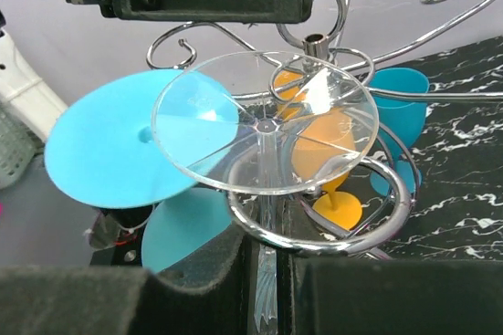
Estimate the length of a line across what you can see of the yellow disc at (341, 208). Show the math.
Physical span ≈ 6.6 cm
Edges: (321, 196), (359, 218)
Span in the image = √((359 − 321)² + (218 − 196)²) = 44 px
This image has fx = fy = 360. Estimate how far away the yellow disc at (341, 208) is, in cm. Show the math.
Distance from the camera = focal length × physical span / span in the image = 360 × 6.6 / 44 = 54.0 cm
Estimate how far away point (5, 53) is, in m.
0.426
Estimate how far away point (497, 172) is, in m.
0.508
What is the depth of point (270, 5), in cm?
16.1
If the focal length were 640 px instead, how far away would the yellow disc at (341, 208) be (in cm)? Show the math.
Distance from the camera = focal length × physical span / span in the image = 640 × 6.6 / 44 = 96.0 cm
